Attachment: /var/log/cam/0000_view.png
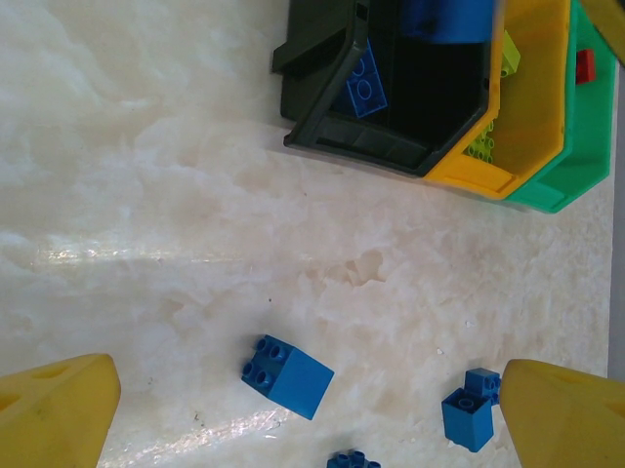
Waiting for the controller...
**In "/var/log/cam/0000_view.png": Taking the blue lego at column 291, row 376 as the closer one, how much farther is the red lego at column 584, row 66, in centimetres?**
~16.6 cm

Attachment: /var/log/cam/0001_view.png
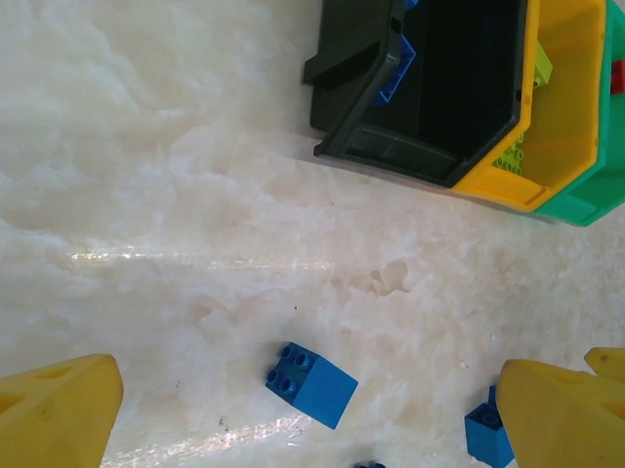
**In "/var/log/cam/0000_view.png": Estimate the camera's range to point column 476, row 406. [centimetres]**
~34.8 cm

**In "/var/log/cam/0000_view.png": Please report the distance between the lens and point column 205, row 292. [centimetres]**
~22.1 cm

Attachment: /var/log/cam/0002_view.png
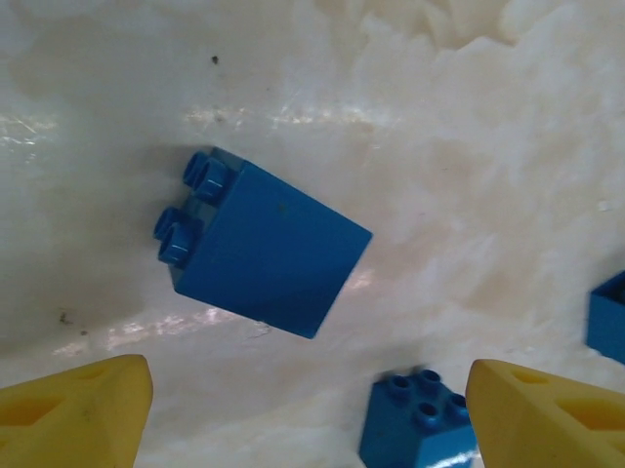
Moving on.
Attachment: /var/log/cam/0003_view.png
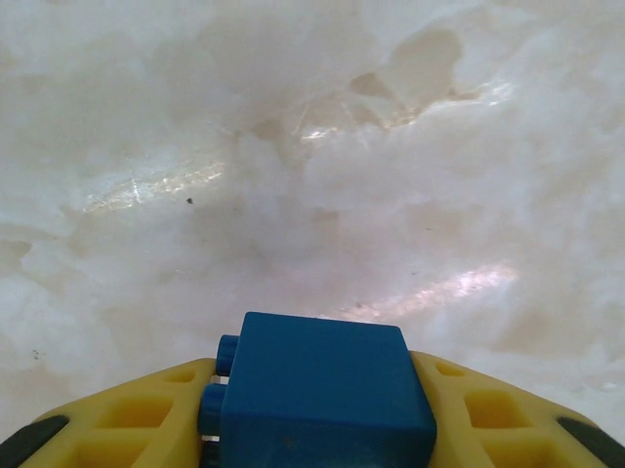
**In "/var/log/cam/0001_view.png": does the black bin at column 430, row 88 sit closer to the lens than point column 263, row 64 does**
no

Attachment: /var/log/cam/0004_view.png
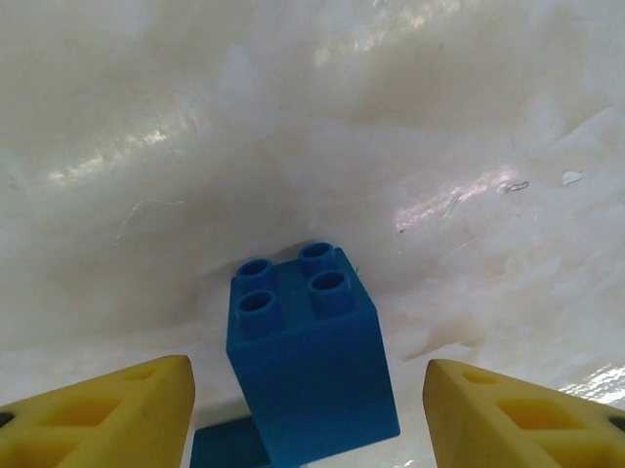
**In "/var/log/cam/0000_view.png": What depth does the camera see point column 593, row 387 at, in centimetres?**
~7.4 cm

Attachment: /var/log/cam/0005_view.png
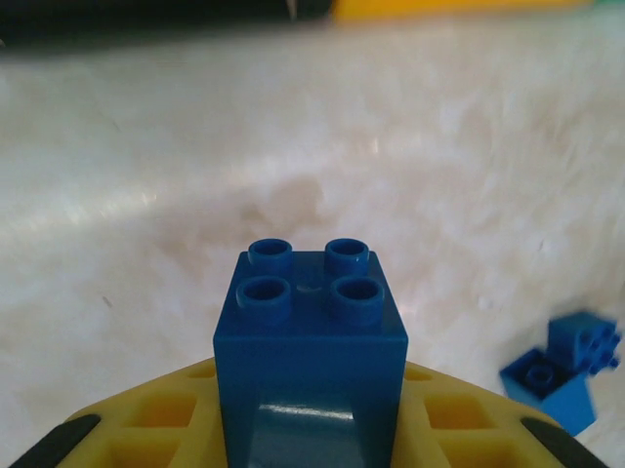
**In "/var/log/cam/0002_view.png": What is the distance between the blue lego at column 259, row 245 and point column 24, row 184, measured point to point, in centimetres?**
~5.8 cm

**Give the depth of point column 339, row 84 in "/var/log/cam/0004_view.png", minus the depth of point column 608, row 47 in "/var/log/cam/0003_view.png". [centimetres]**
-4.5 cm

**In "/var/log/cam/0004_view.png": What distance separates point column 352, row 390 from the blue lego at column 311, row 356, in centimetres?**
~1.4 cm

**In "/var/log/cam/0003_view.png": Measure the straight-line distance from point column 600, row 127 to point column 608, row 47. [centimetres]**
~2.7 cm

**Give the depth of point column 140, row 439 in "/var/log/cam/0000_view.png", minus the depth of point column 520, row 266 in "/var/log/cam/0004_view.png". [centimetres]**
8.4 cm

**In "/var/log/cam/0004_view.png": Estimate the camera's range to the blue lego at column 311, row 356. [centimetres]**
~7.8 cm

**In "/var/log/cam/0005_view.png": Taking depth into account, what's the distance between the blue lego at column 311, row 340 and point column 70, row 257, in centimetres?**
~13.5 cm

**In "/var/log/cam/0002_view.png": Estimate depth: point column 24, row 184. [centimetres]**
~9.0 cm

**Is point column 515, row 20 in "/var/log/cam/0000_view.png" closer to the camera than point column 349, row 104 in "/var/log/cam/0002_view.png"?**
no

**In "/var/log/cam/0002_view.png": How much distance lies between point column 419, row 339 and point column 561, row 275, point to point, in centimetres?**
~8.9 cm

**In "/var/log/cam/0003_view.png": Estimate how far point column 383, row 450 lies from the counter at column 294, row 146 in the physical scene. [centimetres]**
~9.9 cm

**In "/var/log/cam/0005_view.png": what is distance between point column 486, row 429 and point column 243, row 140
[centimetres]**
~14.0 cm

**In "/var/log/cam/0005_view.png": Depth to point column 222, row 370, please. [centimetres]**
~6.5 cm

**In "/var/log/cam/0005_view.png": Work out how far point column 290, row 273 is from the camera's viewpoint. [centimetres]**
~8.4 cm

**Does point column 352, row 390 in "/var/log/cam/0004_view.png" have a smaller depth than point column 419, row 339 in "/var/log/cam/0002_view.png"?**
yes

